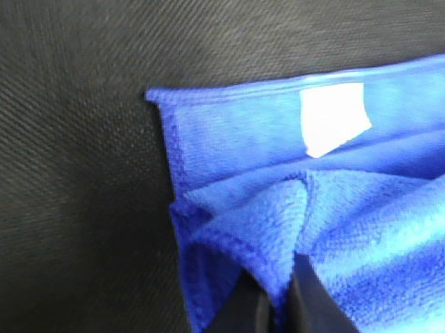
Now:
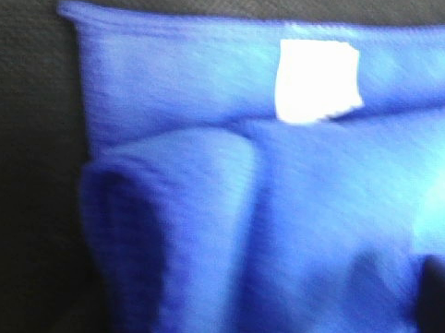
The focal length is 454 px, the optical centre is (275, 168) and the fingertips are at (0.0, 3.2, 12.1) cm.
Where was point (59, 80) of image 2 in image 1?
[150, 143]
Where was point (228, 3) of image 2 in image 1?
[258, 69]
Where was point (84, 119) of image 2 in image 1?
[169, 168]
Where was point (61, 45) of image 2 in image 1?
[150, 119]
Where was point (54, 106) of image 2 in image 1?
[148, 161]
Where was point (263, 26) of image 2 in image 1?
[287, 82]
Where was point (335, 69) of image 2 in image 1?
[349, 103]
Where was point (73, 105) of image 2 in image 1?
[160, 159]
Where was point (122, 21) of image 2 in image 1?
[187, 97]
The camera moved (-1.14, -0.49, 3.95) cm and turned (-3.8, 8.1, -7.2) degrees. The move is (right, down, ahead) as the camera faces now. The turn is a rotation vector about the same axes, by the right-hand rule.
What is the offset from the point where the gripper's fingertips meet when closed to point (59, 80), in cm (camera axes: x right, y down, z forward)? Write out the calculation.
Same point in image 1: (150, 143)
Lens distortion: small
Without the rotation = (150, 143) rotated by (3.8, -8.1, 7.2) degrees = (83, 90)
Parallax in x = 83 − 59 = 24 px
Pixels from centre = 83 − 275 = -192 px
Depth = (focal length × move right − pixels from centre × move ahead) ÷ parallax = (454 × (-1.14) − (-192) × 3.95) ÷ 24 = (-517.56 − (-758.4)) ÷ 24 = 240.84 ÷ 24 = 10.0 cm
Right of the camera = (x − centre x) × depth ÷ focal length = (59 − 275) × 10.0 ÷ 454 = -4.8 cm
Down from the camera = (y − centre y) × depth ÷ focal length = (80 − 168) × 10.0 ÷ 454 = -1.9 cm
Offset = (right, down, depth) − fingertips = (-4.8, -1.9, 10.0) − (0.0, 3.2, 12.1) = (-4.8, -5.1, -2.1) cm
Would the fingertips close on that exact spot? no
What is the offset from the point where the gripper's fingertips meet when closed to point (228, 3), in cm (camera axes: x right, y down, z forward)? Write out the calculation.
Same point in image 1: (258, 69)
Lens distortion: small
Without the rotation = (258, 69) rotated by (3.8, -8.1, 7.2) degrees = (207, 30)
Parallax in y = 30 − 3 = 27 px
Pixels from centre = 30 − 168 = -138 px
Depth = (focal length × move down − pixels from centre × move ahead) ÷ parallax = (454 × (-0.49) − (-138) × 3.95) ÷ 27 = (-222.46 − (-545.1)) ÷ 27 = 322.64 ÷ 27 = 11.9 cm
Right of the camera = (x − centre x) × depth ÷ focal length = (228 − 275) × 11.9 ÷ 454 = -1.2 cm
Down from the camera = (y − centre y) × depth ÷ focal length = (3 − 168) × 11.9 ÷ 454 = -4.3 cm
Offset = (right, down, depth) − fingertips = (-1.2, -4.3, 11.9) − (0.0, 3.2, 12.1) = (-1.2, -7.5, -0.2) cm
Would the fingertips close on that exact spot? no
